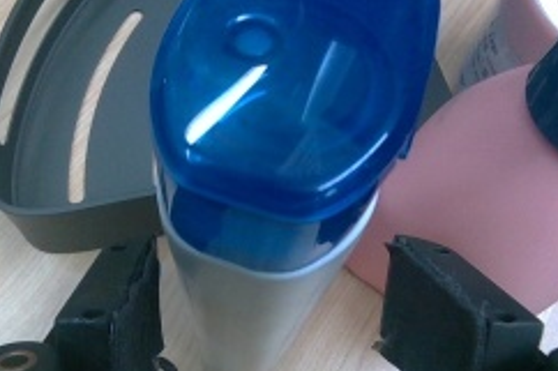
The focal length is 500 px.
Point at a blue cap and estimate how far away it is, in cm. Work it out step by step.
Position in the image: (270, 178)
Edges: (153, 127), (413, 127)
Span in pixels = 413 - 153 = 260 px
Actual span ≈ 3.1 cm
Distance from the camera = focal length * actual span / span in pixels = 500 * 3.1 / 260 = 6.0 cm
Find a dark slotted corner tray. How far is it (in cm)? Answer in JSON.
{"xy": [61, 178], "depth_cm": 23.5}
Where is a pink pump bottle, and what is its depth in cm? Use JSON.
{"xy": [536, 178], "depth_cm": 12.1}
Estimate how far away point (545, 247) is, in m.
0.130
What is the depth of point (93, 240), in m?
0.214
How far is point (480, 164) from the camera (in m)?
0.131
